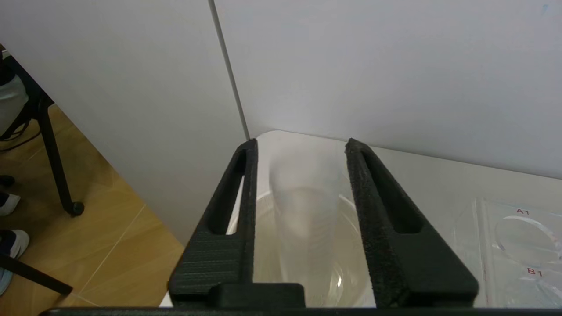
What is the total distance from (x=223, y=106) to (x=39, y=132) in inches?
71.21

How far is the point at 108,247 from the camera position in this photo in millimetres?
1104

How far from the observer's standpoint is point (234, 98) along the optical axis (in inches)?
13.53

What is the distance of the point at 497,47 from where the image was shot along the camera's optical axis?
0.205m

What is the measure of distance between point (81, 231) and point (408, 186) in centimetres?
133.2

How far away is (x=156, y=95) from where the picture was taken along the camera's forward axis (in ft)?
1.315

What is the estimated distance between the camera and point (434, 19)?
205mm

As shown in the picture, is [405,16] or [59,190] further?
[59,190]

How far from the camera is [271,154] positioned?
330 millimetres

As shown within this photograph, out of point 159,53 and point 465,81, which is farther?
point 159,53

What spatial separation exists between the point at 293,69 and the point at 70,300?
1193mm

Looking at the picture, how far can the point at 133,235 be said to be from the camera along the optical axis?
3.681 feet

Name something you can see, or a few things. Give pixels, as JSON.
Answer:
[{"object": "empty clear tube", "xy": [307, 210]}]

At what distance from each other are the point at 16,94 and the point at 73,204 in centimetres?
49.9

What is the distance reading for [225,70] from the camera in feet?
1.024

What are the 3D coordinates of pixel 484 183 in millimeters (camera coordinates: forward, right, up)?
(270, 198, -27)

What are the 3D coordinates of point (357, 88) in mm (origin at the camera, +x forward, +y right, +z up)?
(272, 76, 65)

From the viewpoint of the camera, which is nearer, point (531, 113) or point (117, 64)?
point (531, 113)
